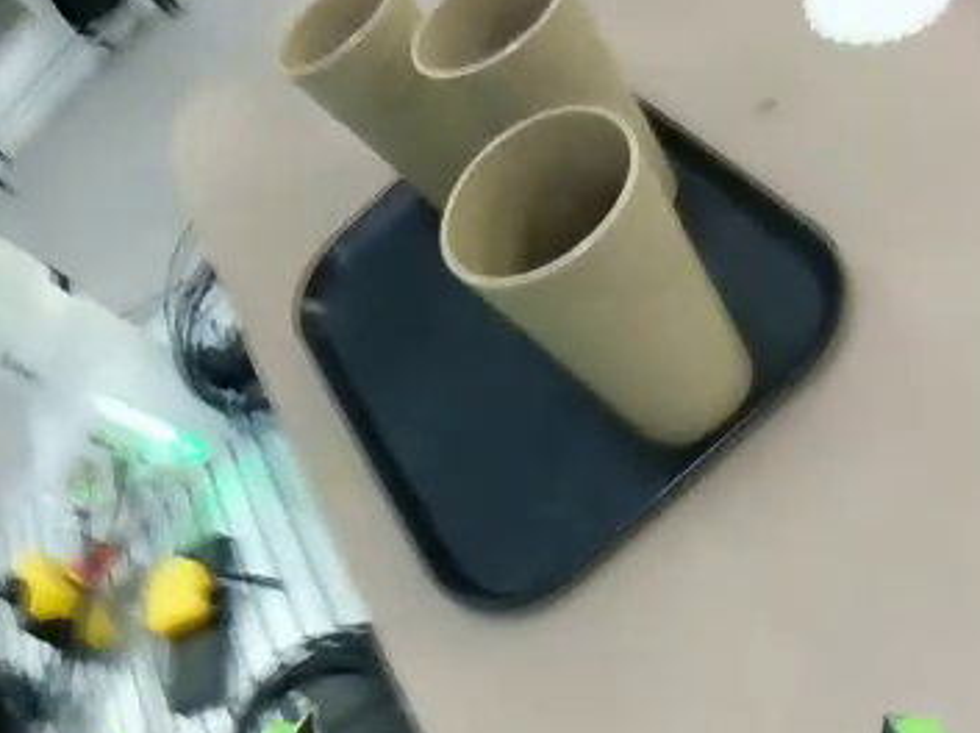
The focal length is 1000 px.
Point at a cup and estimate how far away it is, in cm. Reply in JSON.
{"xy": [512, 70], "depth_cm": 43.7}
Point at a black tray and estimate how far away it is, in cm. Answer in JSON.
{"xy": [512, 478], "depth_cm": 52.8}
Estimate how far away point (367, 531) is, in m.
0.56
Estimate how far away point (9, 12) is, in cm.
331.4
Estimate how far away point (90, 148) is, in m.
3.24
